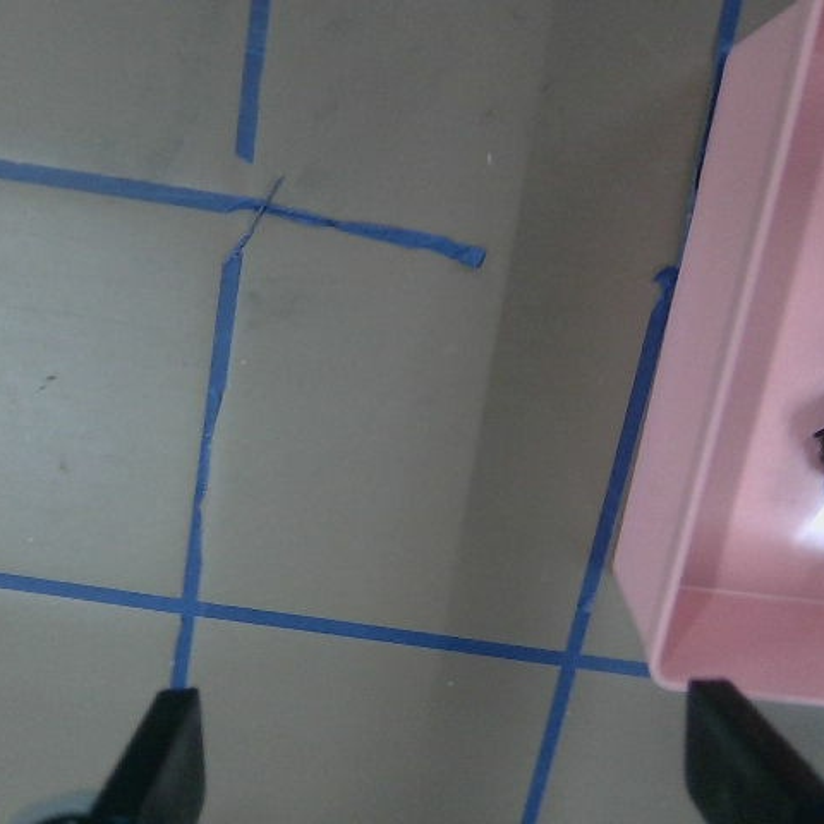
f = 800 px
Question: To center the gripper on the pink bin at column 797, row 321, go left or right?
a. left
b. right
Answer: b

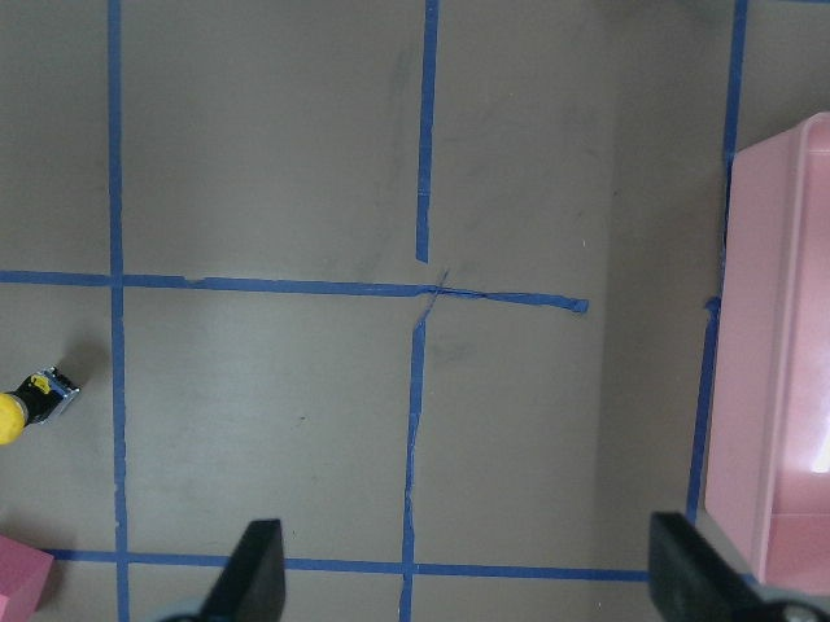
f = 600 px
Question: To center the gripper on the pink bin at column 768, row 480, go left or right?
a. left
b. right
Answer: b

